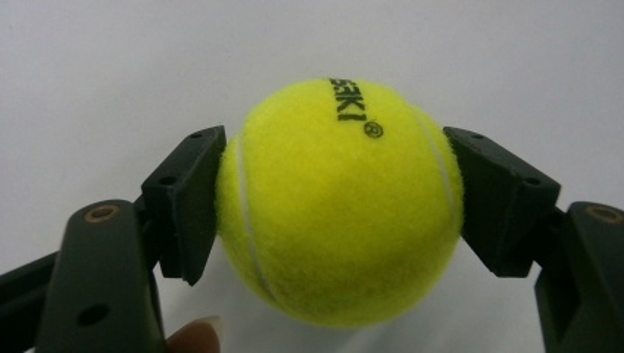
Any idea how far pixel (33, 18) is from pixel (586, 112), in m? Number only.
0.238

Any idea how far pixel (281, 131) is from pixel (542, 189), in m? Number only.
0.058

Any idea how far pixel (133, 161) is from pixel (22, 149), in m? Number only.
0.043

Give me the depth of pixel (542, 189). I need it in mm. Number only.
69

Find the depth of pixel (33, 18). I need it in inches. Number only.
5.2

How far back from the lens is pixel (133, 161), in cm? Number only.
12.5

